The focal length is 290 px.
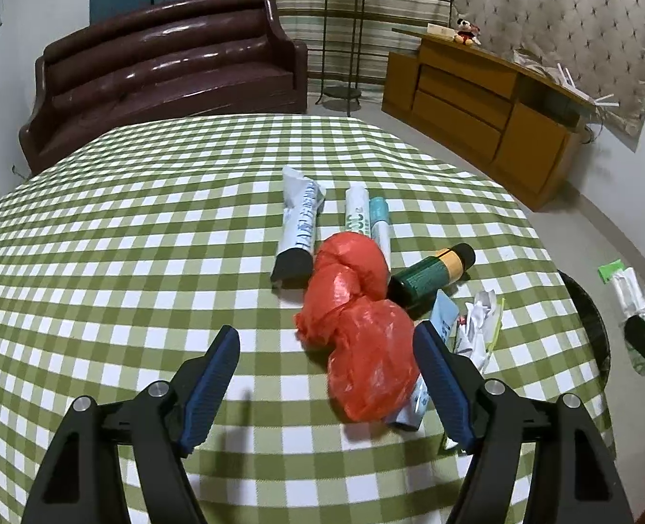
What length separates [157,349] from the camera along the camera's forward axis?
147 millimetres

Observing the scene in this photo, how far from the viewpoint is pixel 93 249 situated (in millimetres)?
195

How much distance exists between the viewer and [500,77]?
3.298ft

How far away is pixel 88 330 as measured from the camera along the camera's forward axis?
148mm

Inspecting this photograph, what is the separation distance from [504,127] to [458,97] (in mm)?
332

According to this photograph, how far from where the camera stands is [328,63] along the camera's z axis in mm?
1771

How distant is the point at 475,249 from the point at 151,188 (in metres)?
0.304

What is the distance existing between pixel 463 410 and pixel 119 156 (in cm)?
46.9

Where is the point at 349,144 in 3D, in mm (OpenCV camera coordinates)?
(33, -147, 346)

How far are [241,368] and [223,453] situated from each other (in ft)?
0.158

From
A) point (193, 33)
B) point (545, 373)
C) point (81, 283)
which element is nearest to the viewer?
point (545, 373)

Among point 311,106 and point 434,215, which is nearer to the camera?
point 434,215

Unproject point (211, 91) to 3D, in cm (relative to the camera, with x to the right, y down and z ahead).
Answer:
(-62.3, -94.6, 134.2)

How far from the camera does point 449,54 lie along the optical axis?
1186 mm

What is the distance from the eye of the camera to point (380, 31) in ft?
5.215

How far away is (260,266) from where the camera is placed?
0.631 ft

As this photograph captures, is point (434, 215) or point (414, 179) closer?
point (434, 215)

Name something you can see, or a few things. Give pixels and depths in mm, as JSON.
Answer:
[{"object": "green-checked table", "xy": [131, 245], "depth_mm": 201}, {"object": "plant stand", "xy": [345, 31], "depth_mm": 1573}, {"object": "black cap", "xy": [465, 254], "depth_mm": 178}, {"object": "crumpled red plastic bag", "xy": [360, 316], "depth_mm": 126}, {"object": "brown sofa", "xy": [169, 64], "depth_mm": 1365}, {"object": "wooden cabinet", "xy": [479, 102], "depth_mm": 1215}]
